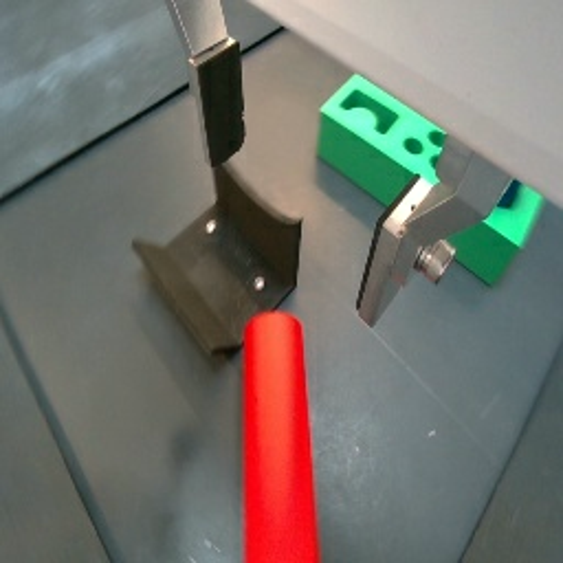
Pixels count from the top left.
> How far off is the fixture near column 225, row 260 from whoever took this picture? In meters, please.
0.35 meters.
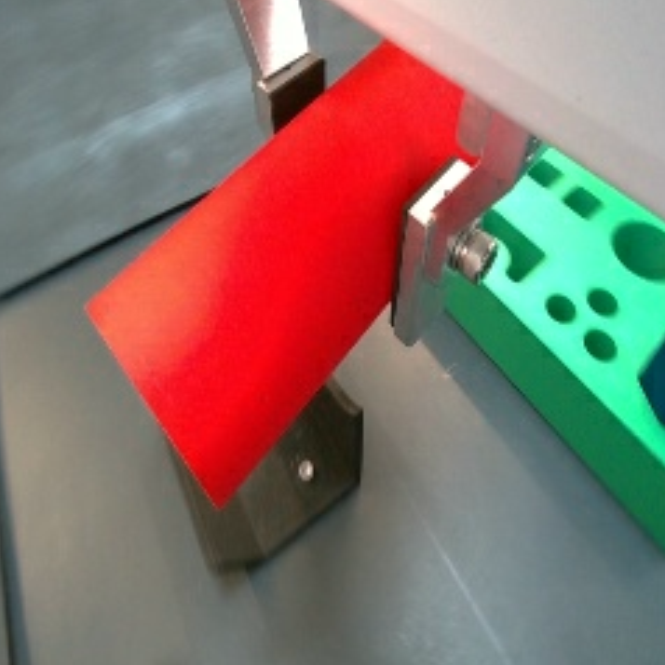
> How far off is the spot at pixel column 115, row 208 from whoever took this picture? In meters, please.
0.43 meters.
